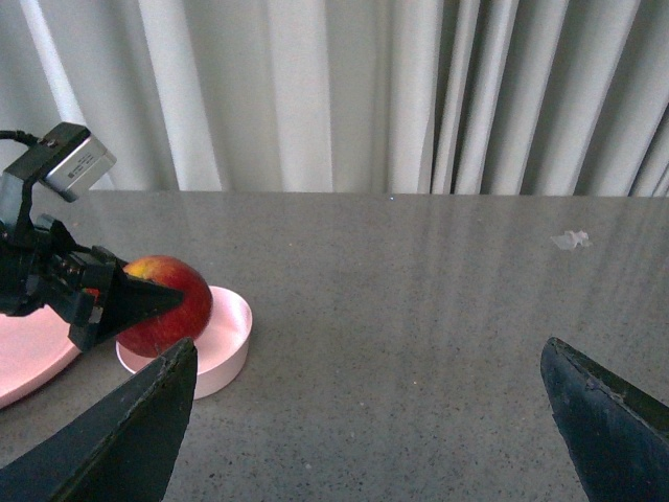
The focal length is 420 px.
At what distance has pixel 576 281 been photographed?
20.30 inches

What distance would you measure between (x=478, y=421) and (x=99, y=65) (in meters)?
0.707

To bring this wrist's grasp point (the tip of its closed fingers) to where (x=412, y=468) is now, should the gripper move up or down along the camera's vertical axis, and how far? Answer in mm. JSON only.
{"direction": "down", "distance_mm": 139}

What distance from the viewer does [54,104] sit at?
2.262 ft

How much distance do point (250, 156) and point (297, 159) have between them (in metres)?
0.095

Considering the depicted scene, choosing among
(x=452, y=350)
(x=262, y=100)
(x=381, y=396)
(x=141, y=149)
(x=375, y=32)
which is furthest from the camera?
(x=141, y=149)

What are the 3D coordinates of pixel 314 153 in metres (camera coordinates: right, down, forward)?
(-0.035, -0.172, 0.695)

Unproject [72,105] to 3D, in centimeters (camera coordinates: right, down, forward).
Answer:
(-42.1, -24.2, 66.1)

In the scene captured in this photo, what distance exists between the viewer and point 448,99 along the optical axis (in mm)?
627

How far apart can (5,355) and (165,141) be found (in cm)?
44.0

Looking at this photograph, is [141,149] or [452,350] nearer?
[452,350]

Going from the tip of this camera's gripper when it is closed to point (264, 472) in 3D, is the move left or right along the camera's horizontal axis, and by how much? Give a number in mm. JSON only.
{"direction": "left", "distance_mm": 61}

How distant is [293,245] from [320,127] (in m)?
0.206

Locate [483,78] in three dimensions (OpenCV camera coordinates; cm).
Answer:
(21.5, -25.7, 60.0)

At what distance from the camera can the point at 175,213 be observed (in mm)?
688

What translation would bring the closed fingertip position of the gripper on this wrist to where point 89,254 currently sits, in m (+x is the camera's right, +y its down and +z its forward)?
(-0.184, -0.024, 0.197)

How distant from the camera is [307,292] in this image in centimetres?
50.0

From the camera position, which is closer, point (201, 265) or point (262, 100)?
point (201, 265)

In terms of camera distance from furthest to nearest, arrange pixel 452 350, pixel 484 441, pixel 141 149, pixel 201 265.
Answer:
pixel 141 149 → pixel 201 265 → pixel 452 350 → pixel 484 441

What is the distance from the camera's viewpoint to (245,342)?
37.7 centimetres

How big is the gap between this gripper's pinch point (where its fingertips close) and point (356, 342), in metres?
0.334

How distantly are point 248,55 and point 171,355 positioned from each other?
648 mm

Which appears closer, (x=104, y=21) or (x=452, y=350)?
(x=452, y=350)

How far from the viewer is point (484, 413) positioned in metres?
0.355

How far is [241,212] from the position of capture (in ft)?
2.254

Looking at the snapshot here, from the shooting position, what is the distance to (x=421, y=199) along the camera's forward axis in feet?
2.417

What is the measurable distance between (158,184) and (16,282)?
561 mm
